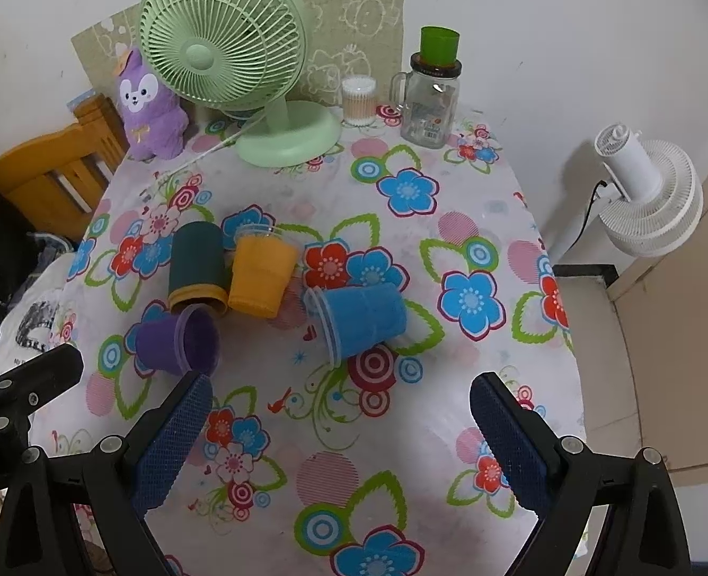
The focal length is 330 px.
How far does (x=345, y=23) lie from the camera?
1.301 feet

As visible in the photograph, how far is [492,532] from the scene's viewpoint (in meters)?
0.231

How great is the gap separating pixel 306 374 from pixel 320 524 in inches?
6.00

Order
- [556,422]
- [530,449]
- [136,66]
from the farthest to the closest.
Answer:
1. [136,66]
2. [556,422]
3. [530,449]

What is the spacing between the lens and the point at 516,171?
684 millimetres

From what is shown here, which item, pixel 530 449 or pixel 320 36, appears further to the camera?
pixel 320 36

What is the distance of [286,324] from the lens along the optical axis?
0.341 m

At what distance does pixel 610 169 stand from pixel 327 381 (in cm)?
64.1

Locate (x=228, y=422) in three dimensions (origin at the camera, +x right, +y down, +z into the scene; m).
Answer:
(-0.125, 0.136, 0.291)

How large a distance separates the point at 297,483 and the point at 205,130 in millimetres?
593

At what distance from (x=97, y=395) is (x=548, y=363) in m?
0.534

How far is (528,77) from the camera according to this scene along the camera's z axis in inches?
18.25

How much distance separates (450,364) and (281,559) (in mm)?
260

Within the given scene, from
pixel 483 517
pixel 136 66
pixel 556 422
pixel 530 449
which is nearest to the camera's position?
pixel 530 449

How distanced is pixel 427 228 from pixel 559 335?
0.686ft

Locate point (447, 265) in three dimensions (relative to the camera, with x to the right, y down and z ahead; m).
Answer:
(0.109, -0.025, 0.370)

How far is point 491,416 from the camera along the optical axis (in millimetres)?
96

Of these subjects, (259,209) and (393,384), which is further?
(259,209)

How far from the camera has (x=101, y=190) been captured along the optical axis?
60.6 centimetres

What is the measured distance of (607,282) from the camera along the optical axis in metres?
1.140

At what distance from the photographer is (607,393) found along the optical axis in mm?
959

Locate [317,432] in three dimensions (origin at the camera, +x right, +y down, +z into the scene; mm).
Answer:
(-34, 137, 288)

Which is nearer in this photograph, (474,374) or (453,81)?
(474,374)
